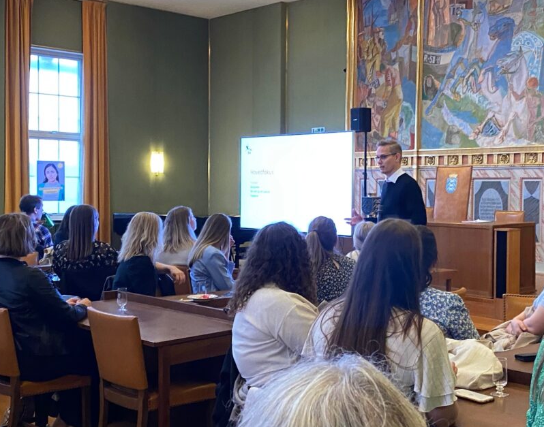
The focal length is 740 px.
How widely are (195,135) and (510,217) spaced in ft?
19.9

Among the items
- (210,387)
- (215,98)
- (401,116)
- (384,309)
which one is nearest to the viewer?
(384,309)

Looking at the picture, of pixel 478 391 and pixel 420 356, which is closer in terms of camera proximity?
pixel 420 356

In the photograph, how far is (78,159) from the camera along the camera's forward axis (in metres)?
11.3

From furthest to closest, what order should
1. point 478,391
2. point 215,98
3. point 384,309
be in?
point 215,98 → point 478,391 → point 384,309

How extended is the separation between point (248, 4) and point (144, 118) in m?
2.49

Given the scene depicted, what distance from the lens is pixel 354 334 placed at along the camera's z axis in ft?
8.08

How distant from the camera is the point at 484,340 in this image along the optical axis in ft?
12.5

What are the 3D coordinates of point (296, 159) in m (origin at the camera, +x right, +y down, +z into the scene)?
(0.35, -0.77, 10.52)

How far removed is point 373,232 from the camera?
8.26ft

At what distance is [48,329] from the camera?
4.17 metres

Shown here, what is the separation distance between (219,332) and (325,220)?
0.99 meters

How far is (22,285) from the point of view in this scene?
411 cm

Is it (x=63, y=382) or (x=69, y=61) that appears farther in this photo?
(x=69, y=61)

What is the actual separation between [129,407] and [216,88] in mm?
9201

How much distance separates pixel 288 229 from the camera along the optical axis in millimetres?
3275

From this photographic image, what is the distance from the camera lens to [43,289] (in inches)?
162

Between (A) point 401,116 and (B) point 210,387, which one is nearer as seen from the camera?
(B) point 210,387

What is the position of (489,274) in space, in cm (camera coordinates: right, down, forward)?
(219, 61, 748)

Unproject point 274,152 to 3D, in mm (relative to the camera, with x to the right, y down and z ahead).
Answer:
(34, -907, 10825)

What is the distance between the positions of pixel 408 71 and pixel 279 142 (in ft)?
6.97

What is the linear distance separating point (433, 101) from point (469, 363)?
6.93 m

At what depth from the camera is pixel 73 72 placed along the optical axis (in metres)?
11.2
